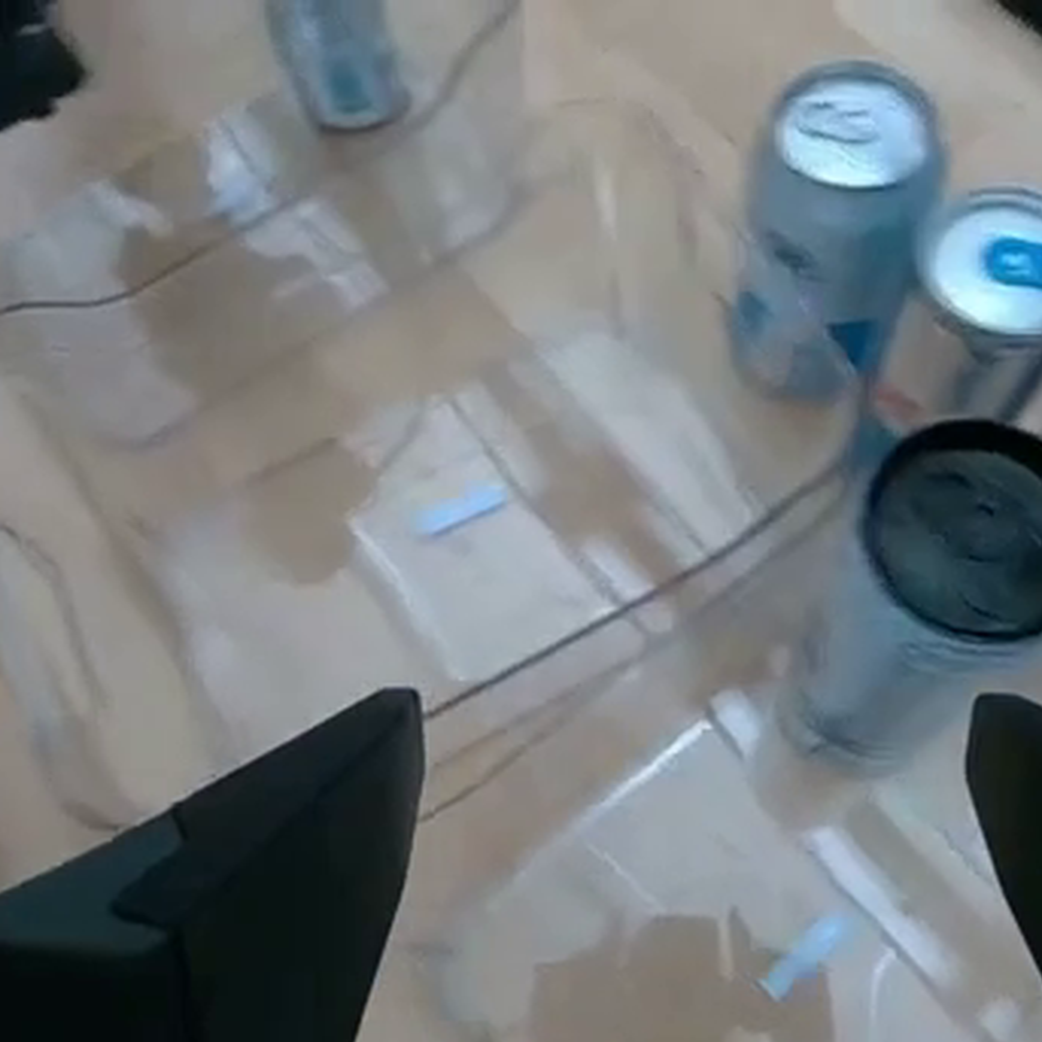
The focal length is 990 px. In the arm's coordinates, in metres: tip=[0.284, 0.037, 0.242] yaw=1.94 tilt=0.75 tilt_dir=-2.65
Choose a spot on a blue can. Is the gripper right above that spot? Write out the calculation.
Blue can: pixel (852, 165)
Spot straight below the gripper: (719, 876)
Gap right in the image ≈ 0.051 m
Gap up in the image ≈ 0.203 m
Image right, in the arm's axes = (cos(yaw), sin(yaw)) = (cos(1.94), sin(1.94)) = (-0.361, 0.933)
Image up, in the arm's axes = (-sin(yaw), cos(yaw)) = (-0.933, -0.361)
Move = gap right * image right + gap up * image up = 0.051 * (-0.361, 0.933) + 0.203 * (-0.933, -0.361) = (-0.208, -0.026) m
New position = tip + move = (0.284, 0.037) + (-0.208, -0.026) = (0.076, 0.011) m
Distance to move = sqrt((-0.208)^2 + (-0.026)^2) = 0.210 m
Lined up (within 0.02 m)? 0.210 >= 0.02, so no
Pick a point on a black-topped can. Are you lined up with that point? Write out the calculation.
Black-topped can: pixel (964, 575)
Spot straight below the gripper: (719, 876)
Gap right in the image ≈ 0.057 m
Gap up in the image ≈ 0.053 m
Image right, in the arm's axes = (cos(yaw), sin(yaw)) = (cos(1.94), sin(1.94)) = (-0.361, 0.933)
Image up, in the arm's axes = (-sin(yaw), cos(yaw)) = (-0.933, -0.361)
Move = gap right * image right + gap up * image up = 0.057 * (-0.361, 0.933) + 0.053 * (-0.933, -0.361) = (-0.070, 0.034) m
New position = tip + move = (0.284, 0.037) + (-0.070, 0.034) = (0.214, 0.071) m
Distance to move = sqrt((-0.070)^2 + 0.034^2) = 0.078 m
Lined up (within 0.02 m)? 0.078 >= 0.02, so no
